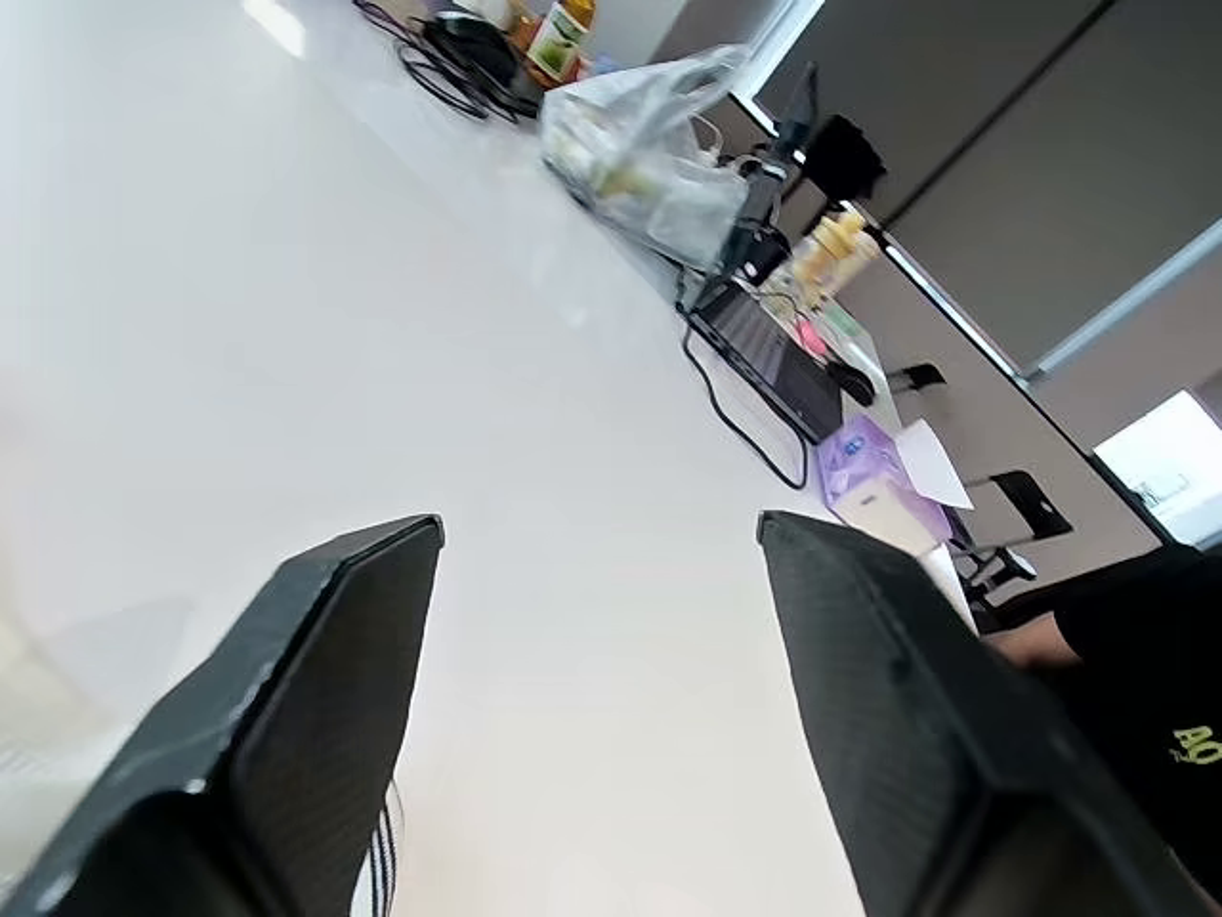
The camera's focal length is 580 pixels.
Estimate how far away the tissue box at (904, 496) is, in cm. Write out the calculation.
True size ~ 14.5 cm
Edges: (843, 426), (943, 541)
Apparent size = sqrt((943 - 843)**2 + (541 - 426)**2) = 152 px
Depth = focal length * true size / apparent size = 580 * 14.5 / 152 = 55.3 cm
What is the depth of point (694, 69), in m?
0.572
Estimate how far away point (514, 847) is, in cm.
17.8
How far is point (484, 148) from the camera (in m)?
0.571
